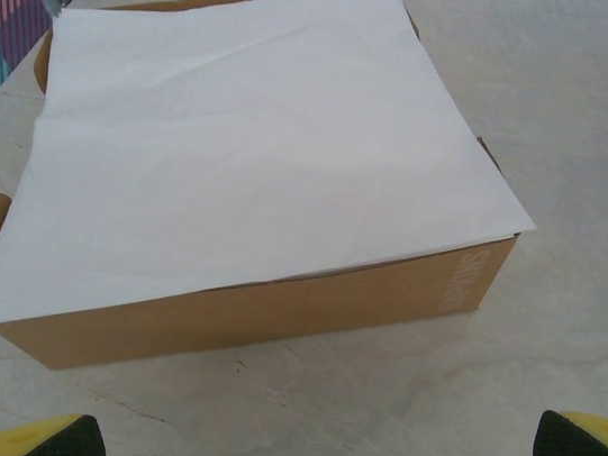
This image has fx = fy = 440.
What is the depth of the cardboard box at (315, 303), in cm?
18.2
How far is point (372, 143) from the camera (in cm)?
19.0
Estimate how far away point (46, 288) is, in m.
0.153
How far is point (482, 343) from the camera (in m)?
0.205
